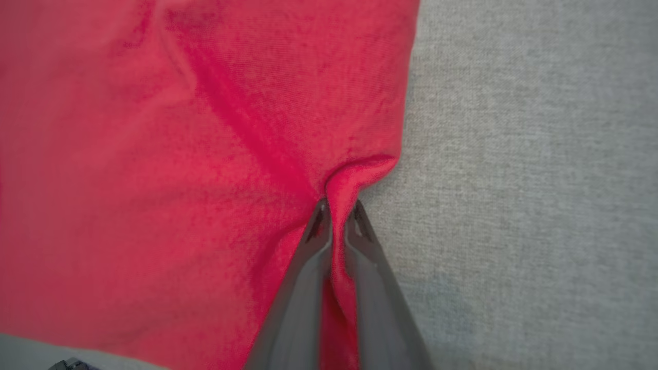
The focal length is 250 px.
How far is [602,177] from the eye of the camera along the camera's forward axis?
3.41 inches

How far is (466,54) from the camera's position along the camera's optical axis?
107 mm

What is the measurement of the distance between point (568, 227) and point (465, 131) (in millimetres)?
49

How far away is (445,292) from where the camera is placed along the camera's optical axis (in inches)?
3.55

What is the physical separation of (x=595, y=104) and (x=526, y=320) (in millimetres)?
85

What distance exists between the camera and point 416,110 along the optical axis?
105 mm

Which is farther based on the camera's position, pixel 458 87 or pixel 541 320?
pixel 458 87

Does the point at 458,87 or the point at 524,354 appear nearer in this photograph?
the point at 524,354

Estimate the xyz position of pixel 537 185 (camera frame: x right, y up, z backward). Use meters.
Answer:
(0.077, -0.001, -0.090)

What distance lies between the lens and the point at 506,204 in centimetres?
9.1

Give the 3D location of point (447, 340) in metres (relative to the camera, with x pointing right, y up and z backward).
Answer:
(0.042, -0.056, -0.087)

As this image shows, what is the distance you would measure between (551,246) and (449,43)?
91 millimetres

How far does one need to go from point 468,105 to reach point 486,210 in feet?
0.140

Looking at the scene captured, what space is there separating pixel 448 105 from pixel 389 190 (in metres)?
0.043

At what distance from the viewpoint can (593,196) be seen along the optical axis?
0.086 metres

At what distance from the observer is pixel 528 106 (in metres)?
0.097

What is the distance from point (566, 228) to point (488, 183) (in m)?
0.030

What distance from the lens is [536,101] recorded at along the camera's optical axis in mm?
97

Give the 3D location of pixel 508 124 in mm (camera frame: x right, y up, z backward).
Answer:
(70, 23, -97)

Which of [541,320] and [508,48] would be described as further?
[508,48]

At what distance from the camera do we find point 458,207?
9.4cm
